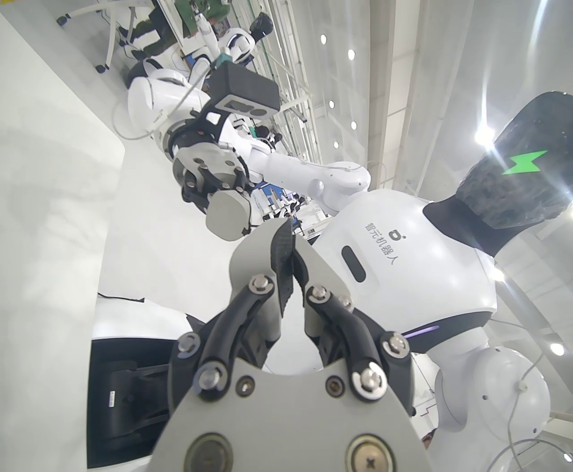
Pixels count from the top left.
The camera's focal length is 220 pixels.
- How far into the scene is point column 421, row 277, counting from the camera in cm?
- 30.0 cm
- Tell me the distance between point column 410, row 233 and point column 489, row 310. Measure in cm.
- 16.7 cm
- How far does point column 410, row 233 lie from the point of view of this shot in cm?
- 32.8 cm
- In this picture, how far from the camera is point column 489, row 310 in cm?
- 30.6 cm
- Checking: how far is point column 217, row 462 from point column 421, row 277 in cm?
- 32.6 cm
